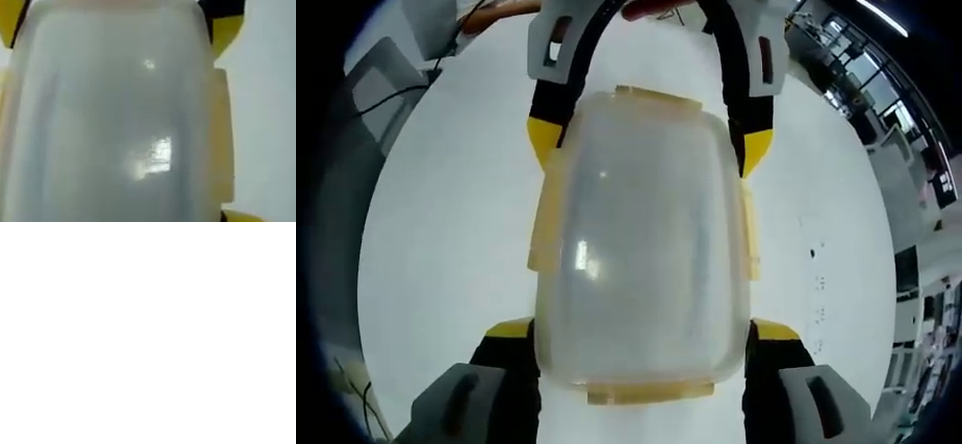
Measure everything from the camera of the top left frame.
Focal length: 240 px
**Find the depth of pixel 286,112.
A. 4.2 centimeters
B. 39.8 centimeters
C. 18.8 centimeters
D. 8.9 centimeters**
C

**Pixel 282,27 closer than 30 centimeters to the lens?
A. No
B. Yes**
B

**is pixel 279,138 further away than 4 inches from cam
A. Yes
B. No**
A

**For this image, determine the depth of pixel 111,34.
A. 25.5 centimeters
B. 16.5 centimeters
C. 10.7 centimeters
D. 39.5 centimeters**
B

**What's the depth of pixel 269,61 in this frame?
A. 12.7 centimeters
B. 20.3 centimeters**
B

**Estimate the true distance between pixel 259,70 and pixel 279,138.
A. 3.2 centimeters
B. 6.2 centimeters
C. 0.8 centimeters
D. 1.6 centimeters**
B

